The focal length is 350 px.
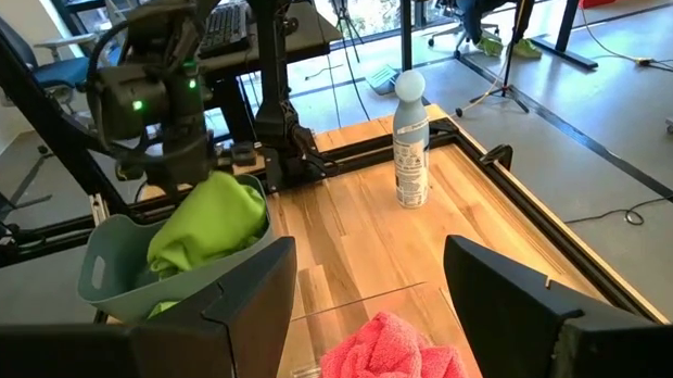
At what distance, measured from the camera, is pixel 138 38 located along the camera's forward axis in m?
0.408

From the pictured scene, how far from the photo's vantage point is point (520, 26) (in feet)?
7.839

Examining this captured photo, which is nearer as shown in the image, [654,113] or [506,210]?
[506,210]

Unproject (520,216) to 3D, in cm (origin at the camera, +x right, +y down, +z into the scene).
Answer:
(32.4, 4.9, 61.2)

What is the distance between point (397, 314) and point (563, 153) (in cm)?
201.9

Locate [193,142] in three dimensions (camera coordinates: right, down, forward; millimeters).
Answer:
(-178, -57, 440)

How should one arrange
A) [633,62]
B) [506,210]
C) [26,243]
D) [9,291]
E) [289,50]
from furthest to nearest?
[633,62]
[9,291]
[289,50]
[26,243]
[506,210]

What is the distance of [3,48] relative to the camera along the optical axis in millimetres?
498

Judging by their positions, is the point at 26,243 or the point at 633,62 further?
the point at 633,62

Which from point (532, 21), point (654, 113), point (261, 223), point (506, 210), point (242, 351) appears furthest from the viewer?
point (532, 21)

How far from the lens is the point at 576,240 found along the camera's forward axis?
0.538 metres

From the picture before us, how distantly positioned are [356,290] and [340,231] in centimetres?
13.0

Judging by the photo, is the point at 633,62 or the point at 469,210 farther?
the point at 633,62

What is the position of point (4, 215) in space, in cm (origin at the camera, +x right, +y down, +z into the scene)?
(-224.5, 18.1, 239.6)

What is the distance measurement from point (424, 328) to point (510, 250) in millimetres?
200

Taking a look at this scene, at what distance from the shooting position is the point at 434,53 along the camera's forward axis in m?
3.381

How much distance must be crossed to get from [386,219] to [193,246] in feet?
1.102

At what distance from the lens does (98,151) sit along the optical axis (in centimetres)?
62.0

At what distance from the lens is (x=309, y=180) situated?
0.764 meters

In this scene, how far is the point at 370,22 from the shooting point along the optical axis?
140.19 inches

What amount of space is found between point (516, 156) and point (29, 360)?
2.347 meters

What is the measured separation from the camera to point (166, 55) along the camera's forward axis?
1.323 ft

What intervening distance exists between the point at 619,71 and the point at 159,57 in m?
3.380
